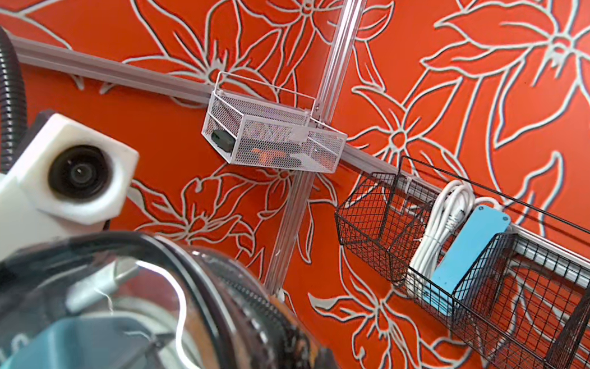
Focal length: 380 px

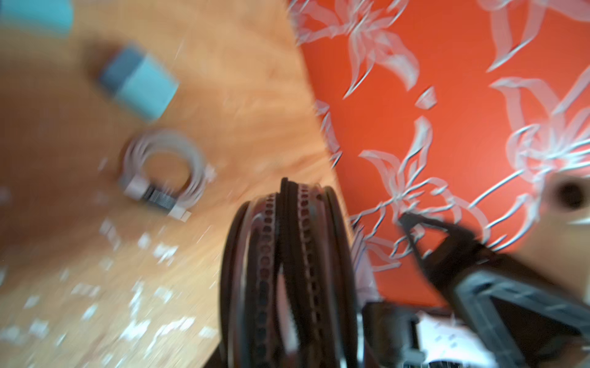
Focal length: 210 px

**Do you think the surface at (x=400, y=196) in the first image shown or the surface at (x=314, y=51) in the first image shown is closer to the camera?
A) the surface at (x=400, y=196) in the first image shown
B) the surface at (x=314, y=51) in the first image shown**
A

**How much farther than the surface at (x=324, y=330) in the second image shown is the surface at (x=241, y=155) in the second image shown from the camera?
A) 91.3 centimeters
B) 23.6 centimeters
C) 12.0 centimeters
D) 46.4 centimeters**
B

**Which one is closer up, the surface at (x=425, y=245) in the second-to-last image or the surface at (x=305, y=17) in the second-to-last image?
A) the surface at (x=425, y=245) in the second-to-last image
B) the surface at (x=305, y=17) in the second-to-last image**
A

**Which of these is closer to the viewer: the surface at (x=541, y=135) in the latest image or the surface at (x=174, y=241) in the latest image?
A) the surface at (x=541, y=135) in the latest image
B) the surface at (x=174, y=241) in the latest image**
B

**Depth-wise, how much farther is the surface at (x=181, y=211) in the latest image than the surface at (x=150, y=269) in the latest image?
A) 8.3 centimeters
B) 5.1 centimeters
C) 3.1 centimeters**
C

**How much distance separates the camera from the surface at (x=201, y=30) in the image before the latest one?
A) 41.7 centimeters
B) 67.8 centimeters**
B

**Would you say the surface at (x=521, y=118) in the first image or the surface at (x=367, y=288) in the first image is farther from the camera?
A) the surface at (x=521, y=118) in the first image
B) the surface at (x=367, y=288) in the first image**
B

